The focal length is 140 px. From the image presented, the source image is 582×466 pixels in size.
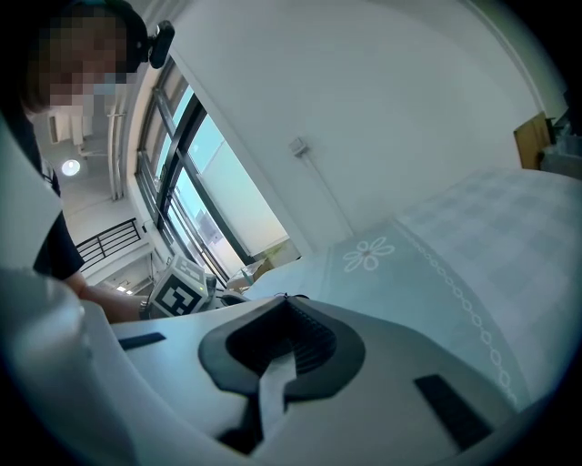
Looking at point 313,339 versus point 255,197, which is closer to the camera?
point 313,339

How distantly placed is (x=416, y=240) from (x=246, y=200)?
1.36 m

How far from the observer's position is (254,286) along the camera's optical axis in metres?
0.68

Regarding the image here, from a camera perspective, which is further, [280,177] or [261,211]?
[261,211]

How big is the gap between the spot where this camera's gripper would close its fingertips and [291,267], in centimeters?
53.2

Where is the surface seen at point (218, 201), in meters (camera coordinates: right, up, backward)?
(-0.857, 0.345, -1.520)

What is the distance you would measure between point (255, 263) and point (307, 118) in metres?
1.26

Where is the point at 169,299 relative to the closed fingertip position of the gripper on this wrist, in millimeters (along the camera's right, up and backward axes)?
(-154, -40, -30)

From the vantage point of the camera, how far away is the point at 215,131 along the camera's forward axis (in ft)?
3.85

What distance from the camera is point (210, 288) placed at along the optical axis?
8.23 inches

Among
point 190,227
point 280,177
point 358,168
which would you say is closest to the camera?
point 358,168

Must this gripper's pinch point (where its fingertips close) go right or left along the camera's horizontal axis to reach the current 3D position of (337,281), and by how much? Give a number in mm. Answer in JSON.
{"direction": "right", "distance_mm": 130}

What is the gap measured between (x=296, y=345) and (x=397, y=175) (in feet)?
2.56

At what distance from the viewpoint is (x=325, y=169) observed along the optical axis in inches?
26.88

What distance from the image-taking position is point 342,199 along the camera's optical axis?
70.6 cm

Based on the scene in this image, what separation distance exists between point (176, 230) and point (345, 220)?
9.872 ft

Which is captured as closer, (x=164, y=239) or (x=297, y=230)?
(x=297, y=230)

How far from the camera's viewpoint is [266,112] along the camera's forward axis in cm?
65.9

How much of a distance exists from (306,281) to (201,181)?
5.805ft

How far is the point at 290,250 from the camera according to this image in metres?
1.59

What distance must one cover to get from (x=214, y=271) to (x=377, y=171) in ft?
8.16

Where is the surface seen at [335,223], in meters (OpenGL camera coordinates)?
(0.259, 0.040, -0.772)

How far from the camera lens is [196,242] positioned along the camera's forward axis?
200.4cm

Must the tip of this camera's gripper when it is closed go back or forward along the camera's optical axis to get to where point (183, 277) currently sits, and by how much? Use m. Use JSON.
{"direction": "forward", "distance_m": 0.040}

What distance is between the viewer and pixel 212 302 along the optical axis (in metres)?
0.20

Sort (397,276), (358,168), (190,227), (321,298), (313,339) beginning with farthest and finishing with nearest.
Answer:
(190,227) > (358,168) > (321,298) > (397,276) > (313,339)

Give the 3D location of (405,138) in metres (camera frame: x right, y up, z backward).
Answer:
(0.543, 0.433, -0.463)
